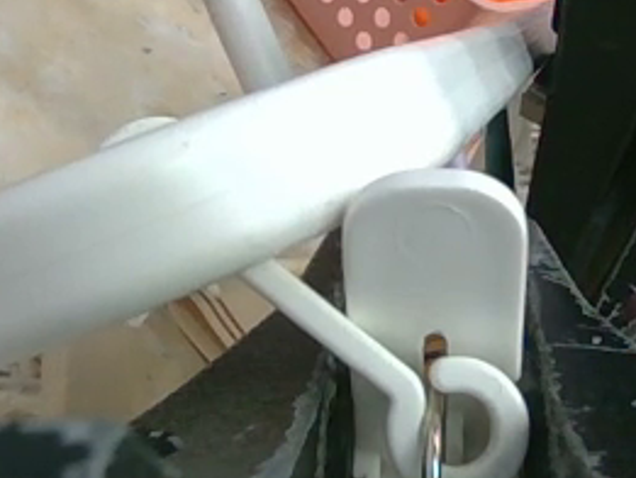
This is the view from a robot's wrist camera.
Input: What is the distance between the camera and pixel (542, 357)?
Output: About 97 millimetres.
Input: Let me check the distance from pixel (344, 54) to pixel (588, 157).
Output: About 298 millimetres.
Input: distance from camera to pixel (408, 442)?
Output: About 96 millimetres.
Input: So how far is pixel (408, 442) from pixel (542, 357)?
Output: About 14 millimetres.
